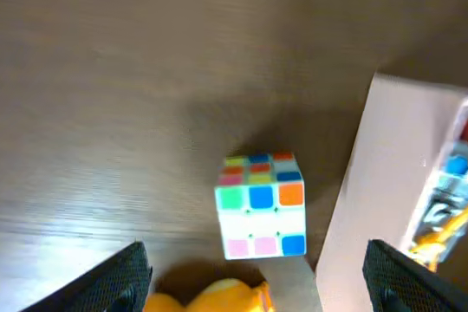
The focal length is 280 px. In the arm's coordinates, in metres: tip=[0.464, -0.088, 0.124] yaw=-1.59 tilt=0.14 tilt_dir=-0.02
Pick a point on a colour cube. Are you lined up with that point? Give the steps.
Colour cube: at (261, 208)
Going straight down, the gripper lands at: (259, 146)
Error right in the image ≈ 0.001 m
Error up in the image ≈ -0.023 m
Image right, in the arm's axes = (cos(yaw), sin(yaw)) = (cos(-1.59), sin(-1.59)) = (-0.019, -1.000)
Image up, in the arm's axes = (-sin(yaw), cos(yaw)) = (1.000, -0.019)
Move = error right * image right + error up * image up = 0.001 * (-0.019, -1.000) + (-0.023) * (1.000, -0.019) = (-0.023, -0.001) m
New position = tip + move = (0.464, -0.088) + (-0.023, -0.001) = (0.441, -0.089) m
Distance to move = sqrt((-0.023)^2 + (-0.001)^2) = 0.023 m
Lined up (within 0.02 m)? 0.023 >= 0.02, so no
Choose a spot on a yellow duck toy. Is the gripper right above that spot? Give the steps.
Yellow duck toy: at (206, 298)
Going straight down, the gripper lands at: (259, 146)
Error right in the image ≈ -0.044 m
Error up in the image ≈ -0.126 m
Image right, in the arm's axes = (cos(yaw), sin(yaw)) = (cos(-1.59), sin(-1.59)) = (-0.019, -1.000)
Image up, in the arm's axes = (-sin(yaw), cos(yaw)) = (1.000, -0.019)
Move = error right * image right + error up * image up = -0.044 * (-0.019, -1.000) + (-0.126) * (1.000, -0.019) = (-0.125, 0.046) m
New position = tip + move = (0.464, -0.088) + (-0.125, 0.046) = (0.339, -0.042) m
Distance to move = sqrt((-0.125)^2 + 0.046^2) = 0.133 m
Lined up (within 0.02 m)? 0.133 >= 0.02, so no
